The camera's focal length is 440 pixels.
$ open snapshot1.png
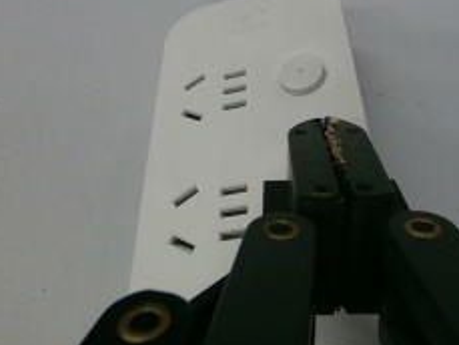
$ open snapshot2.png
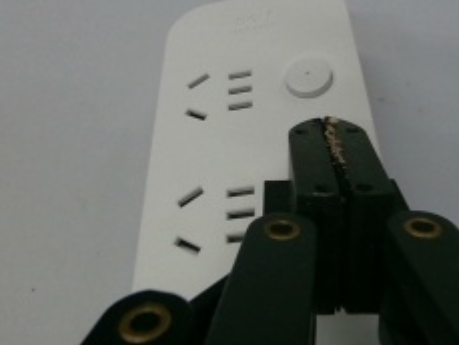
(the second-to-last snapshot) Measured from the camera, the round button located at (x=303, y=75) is 5.3 in away.
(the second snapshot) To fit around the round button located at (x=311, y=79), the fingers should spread 0.6 in.
